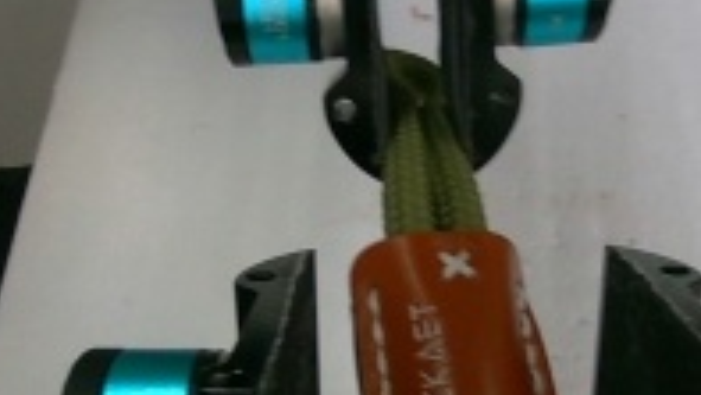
lens-to-pixel (x=489, y=275) distance = 0.088 metres
distance the orange-brown stitched leather sleeve at (x=453, y=393) to pixel (x=147, y=151) = 0.232 metres
direct distance pixel (x=692, y=1)–pixel (x=517, y=1) = 0.245 metres
